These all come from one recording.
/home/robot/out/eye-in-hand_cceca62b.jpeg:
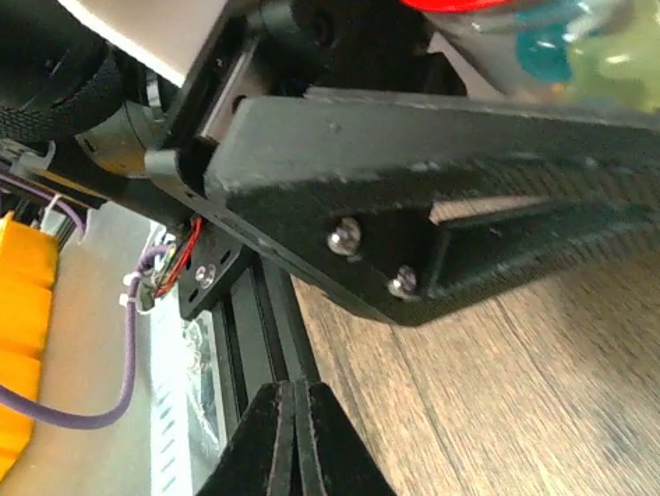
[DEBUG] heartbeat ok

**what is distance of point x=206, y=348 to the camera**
31.1 cm

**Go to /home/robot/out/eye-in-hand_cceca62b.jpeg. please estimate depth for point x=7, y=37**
13.7 cm

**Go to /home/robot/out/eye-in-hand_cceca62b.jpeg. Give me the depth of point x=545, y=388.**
16.0 cm

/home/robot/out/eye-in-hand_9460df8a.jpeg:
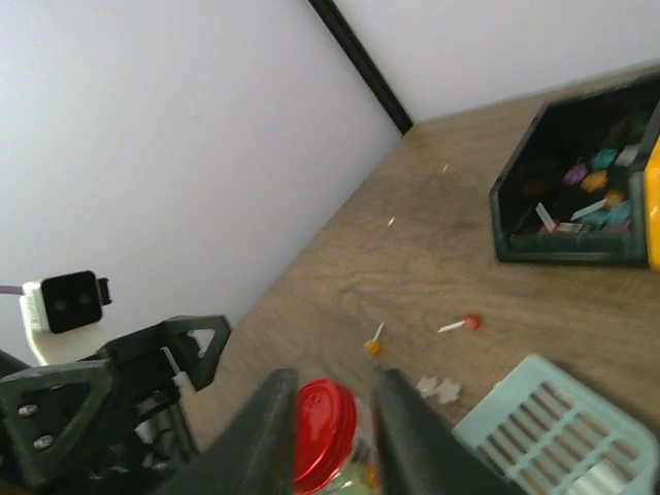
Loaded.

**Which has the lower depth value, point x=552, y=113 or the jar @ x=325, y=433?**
the jar @ x=325, y=433

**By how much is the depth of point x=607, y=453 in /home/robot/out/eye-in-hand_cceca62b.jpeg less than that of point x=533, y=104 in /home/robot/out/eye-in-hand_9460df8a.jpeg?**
45.5 cm

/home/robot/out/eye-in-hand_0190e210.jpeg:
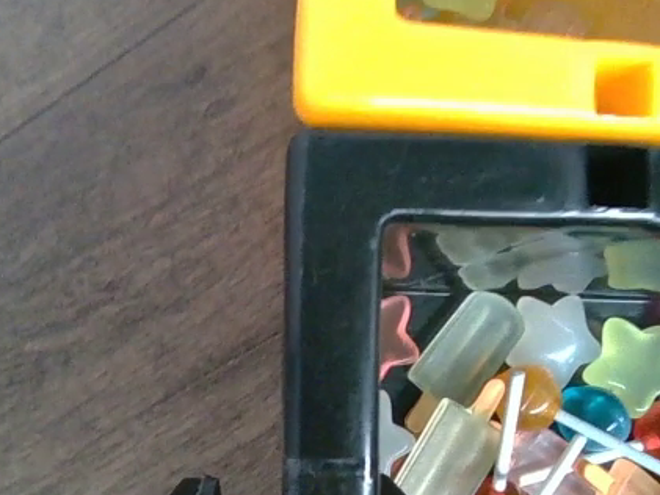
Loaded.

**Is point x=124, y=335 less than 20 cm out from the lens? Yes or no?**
yes

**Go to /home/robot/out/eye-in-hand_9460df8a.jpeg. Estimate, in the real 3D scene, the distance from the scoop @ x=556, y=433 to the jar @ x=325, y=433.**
16.2 cm

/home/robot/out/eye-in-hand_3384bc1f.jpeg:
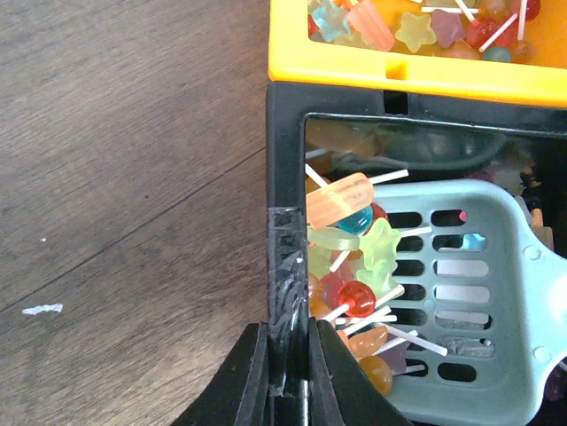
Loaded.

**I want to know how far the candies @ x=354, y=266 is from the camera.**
14.4 cm

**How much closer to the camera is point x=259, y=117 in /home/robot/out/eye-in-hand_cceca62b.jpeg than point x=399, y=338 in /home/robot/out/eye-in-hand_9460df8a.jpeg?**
34.1 cm

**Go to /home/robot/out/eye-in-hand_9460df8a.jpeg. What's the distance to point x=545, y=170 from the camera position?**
40.8 cm

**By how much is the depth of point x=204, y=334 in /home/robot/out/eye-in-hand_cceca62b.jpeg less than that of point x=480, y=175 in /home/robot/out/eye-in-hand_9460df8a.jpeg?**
23.6 cm

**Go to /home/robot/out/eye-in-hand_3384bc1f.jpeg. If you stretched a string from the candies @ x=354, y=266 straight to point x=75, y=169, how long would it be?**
13.0 cm

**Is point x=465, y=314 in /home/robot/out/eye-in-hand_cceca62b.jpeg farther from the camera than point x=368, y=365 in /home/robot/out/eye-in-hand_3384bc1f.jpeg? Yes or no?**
yes

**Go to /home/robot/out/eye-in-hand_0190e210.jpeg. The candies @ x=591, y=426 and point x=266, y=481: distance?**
7.2 cm

